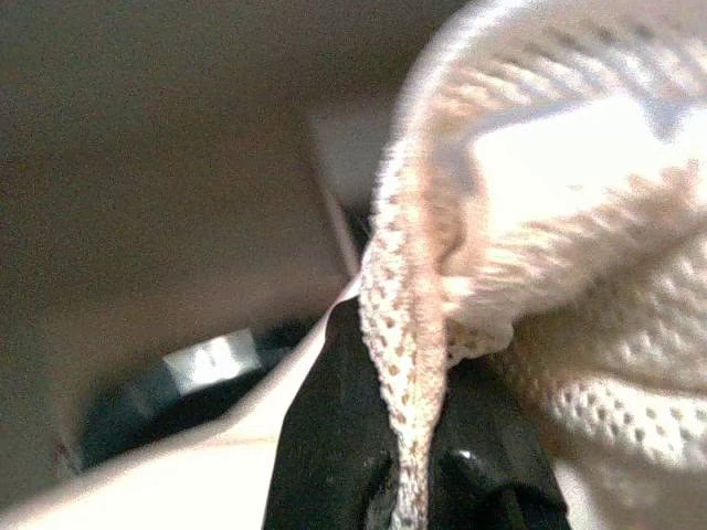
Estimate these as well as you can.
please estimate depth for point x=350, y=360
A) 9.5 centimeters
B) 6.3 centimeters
B
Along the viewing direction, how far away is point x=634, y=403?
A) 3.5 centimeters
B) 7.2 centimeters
B
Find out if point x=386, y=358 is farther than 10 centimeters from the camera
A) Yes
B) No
B
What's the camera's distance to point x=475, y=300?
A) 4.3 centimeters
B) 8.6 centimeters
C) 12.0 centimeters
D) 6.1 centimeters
D
